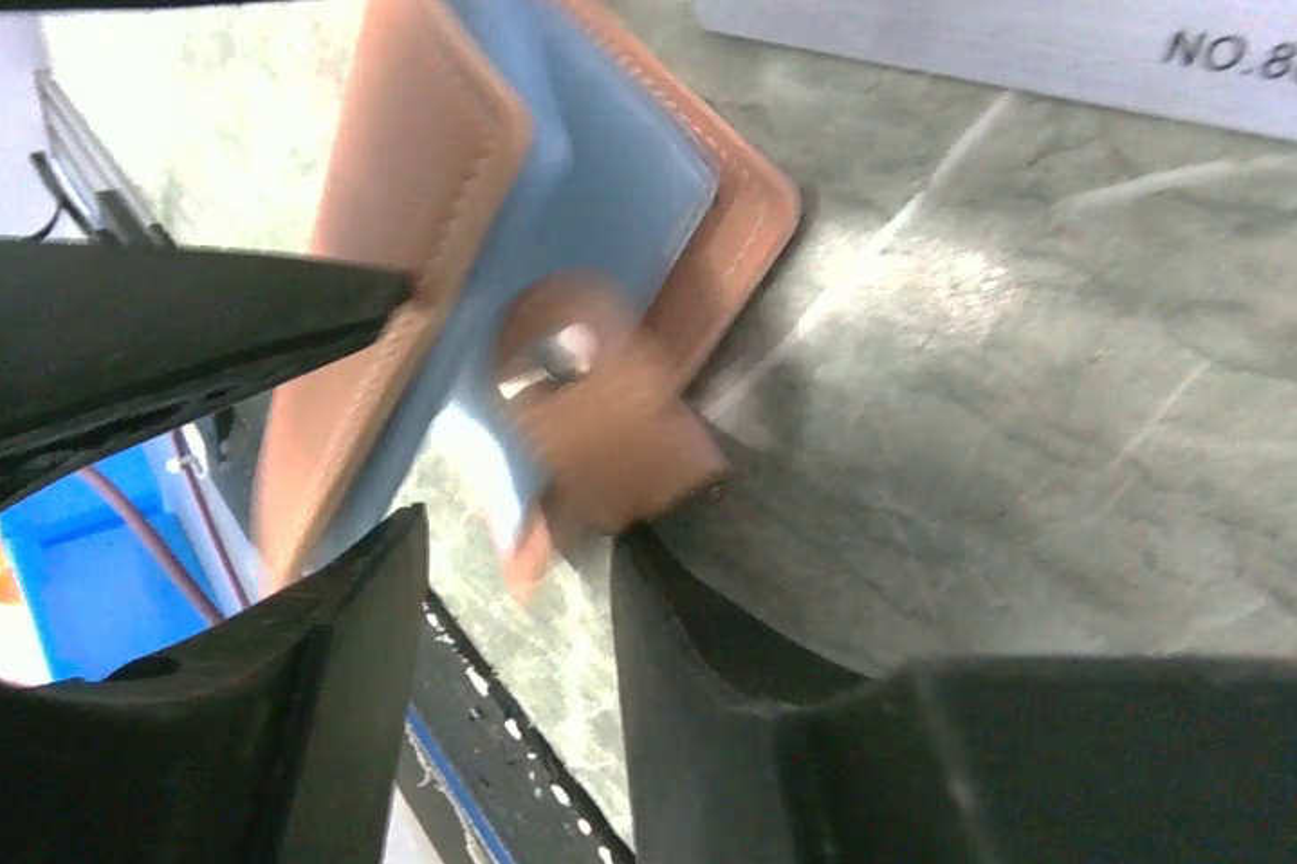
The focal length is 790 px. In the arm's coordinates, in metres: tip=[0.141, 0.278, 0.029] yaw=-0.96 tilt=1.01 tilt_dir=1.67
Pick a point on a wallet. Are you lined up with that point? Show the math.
Wallet: pixel (545, 181)
Where the gripper would land if lowered vertically: (594, 498)
Offset right in the picture ≈ 0.028 m (measured parallel to the ground, though from here the point appears left of the landing spot)
Offset up in the picture ≈ 0.068 m
Picture right, in the arm's axes = (cos(yaw), sin(yaw)) = (cos(-0.96), sin(-0.96)) = (0.574, -0.819)
Picture up, in the arm's axes = (-sin(yaw), cos(yaw)) = (0.819, 0.574)
Move = offset right · picture right + offset up · picture up = 0.028 · (0.574, -0.819) + 0.068 · (0.819, 0.574) = (0.072, 0.016) m
New position = tip + move = (0.141, 0.278) + (0.072, 0.016) = (0.213, 0.294) m
Length of the move = √(0.072² + 0.016²) = 0.074 m
Lined up (within 0.02 m)? 0.074 ≥ 0.02, so no
